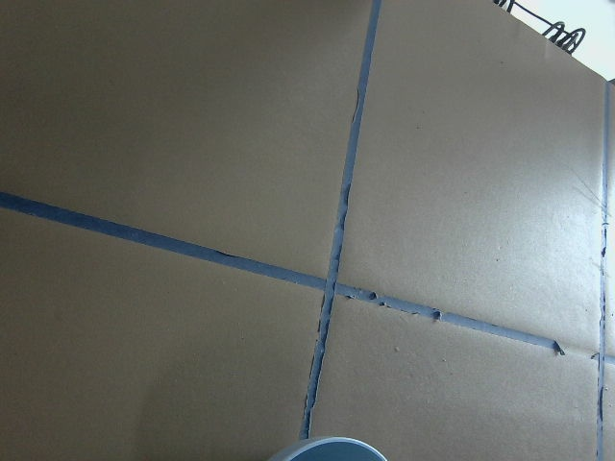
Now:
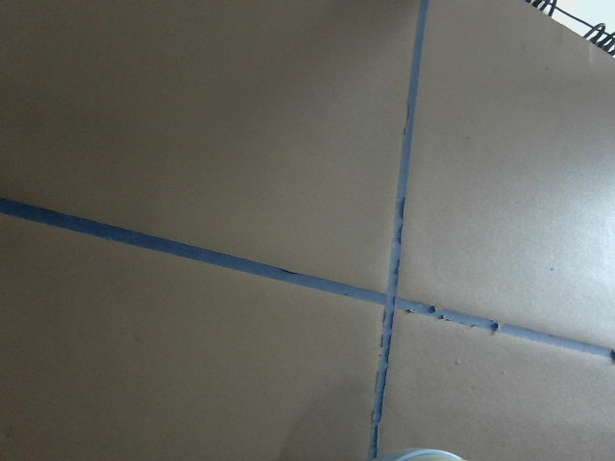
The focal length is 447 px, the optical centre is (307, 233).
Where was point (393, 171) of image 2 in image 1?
[339, 157]
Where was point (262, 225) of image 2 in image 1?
[198, 206]
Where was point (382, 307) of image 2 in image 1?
[322, 293]
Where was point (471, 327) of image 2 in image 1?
[412, 314]
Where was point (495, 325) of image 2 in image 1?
[437, 313]
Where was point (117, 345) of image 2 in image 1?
[38, 322]
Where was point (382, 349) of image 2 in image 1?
[319, 334]
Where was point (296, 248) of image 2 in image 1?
[233, 230]
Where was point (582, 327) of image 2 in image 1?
[526, 318]
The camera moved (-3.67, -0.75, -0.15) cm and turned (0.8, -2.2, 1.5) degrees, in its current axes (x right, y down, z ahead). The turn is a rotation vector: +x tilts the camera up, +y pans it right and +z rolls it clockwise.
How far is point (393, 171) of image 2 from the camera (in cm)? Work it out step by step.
Match in image 1: (339, 157)
Lens distortion: small
Corrected for the turn = (339, 157) rotated by (-0.8, 2.2, -1.5) degrees = (354, 162)
Shift in x = 354 - 393 = -39 px
Pixels from centre = 354 - 307 = 47 px
Depth = (focal length * move right - pixels from centre * move ahead) / shift = (447 * (-3.67) - 47 * (-0.15)) / (-39) = (-1640.49 - (-7.05)) / (-39) = -1633.44 / (-39) = 41.9 cm
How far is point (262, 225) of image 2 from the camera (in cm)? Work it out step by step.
Match in image 1: (198, 206)
Lens distortion: small
Corrected for the turn = (198, 206) rotated by (-0.8, 2.2, -1.5) degrees = (216, 215)
Shift in x = 216 - 262 = -46 px
Pixels from centre = 216 - 307 = -91 px
Depth = (focal length * move right - pixels from centre * move ahead) / shift = (447 * (-3.67) - (-91) * (-0.15)) / (-46) = (-1640.49 - 13.65) / (-46) = -1654.14 / (-46) = 36.0 cm
